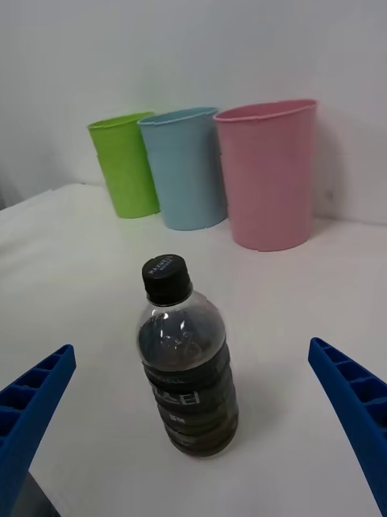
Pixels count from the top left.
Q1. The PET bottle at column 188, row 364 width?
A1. around 0.067 meters

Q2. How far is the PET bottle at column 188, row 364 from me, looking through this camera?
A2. around 0.215 meters

